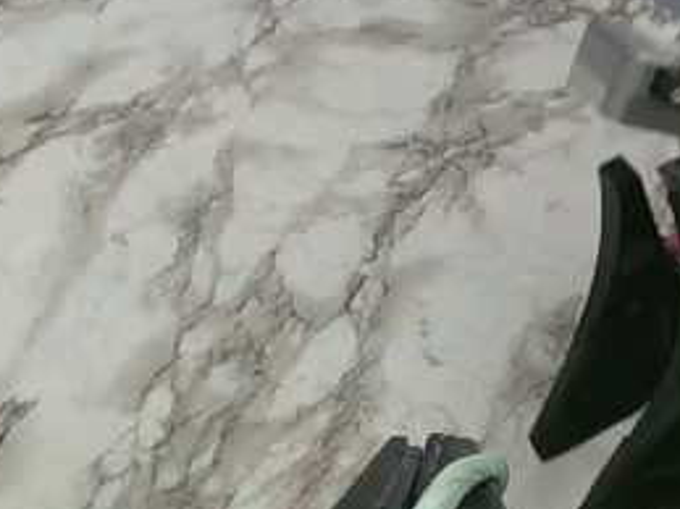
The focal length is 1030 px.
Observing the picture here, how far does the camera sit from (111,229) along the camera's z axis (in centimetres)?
56.7

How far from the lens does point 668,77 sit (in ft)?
0.98

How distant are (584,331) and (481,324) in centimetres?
19.1

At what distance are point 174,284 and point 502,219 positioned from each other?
20.2 centimetres

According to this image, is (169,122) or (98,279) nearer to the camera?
(98,279)

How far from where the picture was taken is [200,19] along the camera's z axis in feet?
2.21

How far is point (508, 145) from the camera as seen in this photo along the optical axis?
663mm

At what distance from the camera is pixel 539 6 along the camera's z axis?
75.7cm

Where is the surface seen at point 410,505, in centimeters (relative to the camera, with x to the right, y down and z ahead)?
(0.8, 2.8, 11.3)

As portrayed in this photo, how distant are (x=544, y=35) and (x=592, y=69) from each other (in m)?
0.43

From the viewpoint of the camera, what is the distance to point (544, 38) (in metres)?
0.73

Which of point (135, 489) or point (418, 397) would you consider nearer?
point (135, 489)

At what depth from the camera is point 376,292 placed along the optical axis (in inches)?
22.61

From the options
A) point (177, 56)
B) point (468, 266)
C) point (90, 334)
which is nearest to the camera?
point (90, 334)

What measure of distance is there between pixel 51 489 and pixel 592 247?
0.34 m

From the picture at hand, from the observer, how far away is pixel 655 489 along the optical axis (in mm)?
350

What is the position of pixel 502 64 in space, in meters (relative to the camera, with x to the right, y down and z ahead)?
(0.113, -0.130, 0.711)

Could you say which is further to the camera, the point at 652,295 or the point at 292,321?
the point at 292,321

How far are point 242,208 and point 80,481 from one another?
0.599 ft

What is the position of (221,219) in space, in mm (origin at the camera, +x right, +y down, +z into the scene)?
(-63, -19, 584)

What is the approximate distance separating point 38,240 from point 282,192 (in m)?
0.14

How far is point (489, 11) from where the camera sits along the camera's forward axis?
29.14 inches

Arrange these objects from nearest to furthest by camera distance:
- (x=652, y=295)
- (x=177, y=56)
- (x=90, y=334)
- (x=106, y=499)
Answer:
(x=652, y=295) < (x=106, y=499) < (x=90, y=334) < (x=177, y=56)
